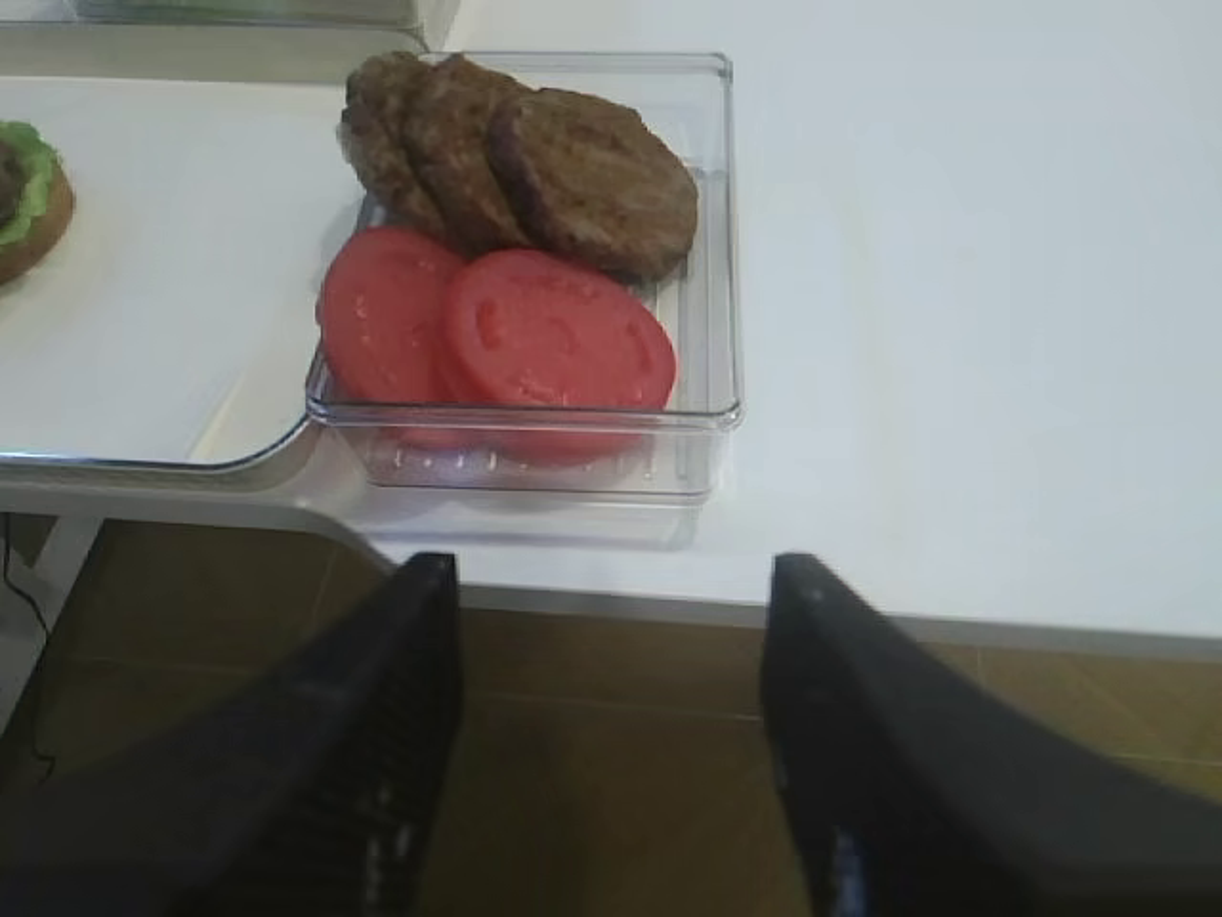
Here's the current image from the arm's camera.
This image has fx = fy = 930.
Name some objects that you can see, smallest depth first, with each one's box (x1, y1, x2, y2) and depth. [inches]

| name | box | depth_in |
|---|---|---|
| red tomato slice | [319, 225, 464, 449] | 12.1 |
| red tomato slice | [441, 250, 676, 464] | 12.4 |
| brown meat patty | [340, 52, 447, 241] | 13.1 |
| brown meat patty | [403, 55, 529, 256] | 13.1 |
| brown meat patty | [487, 90, 699, 279] | 13.9 |
| white tray | [0, 27, 361, 468] | 14.4 |
| burger with lettuce | [0, 120, 74, 285] | 14.6 |
| brown meat patty | [0, 141, 27, 227] | 14.7 |
| clear plastic container | [306, 53, 743, 504] | 17.8 |

